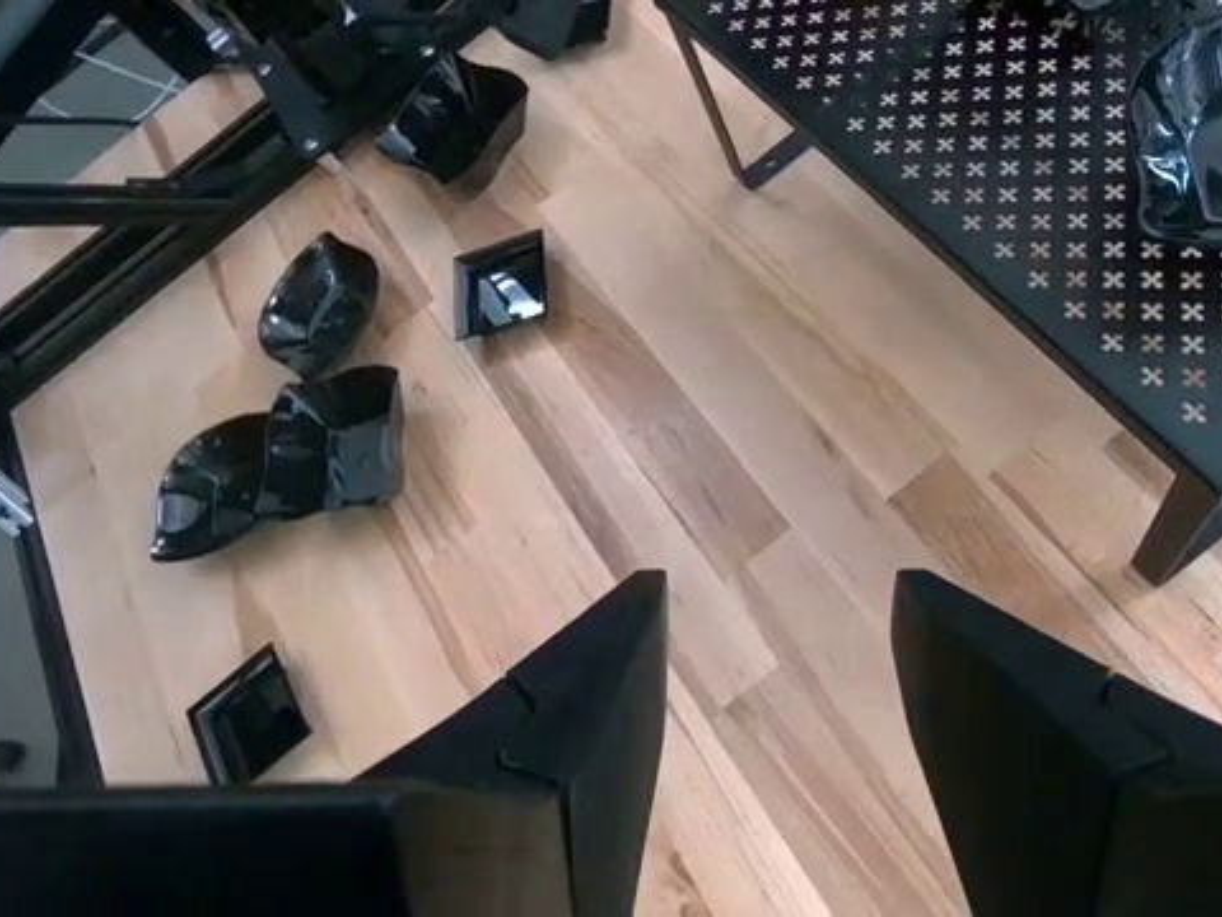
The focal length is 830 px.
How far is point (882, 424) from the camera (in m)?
0.416
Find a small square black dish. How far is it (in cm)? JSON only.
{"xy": [248, 722], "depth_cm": 44.9}
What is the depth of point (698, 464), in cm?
43.7
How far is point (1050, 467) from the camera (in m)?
0.385
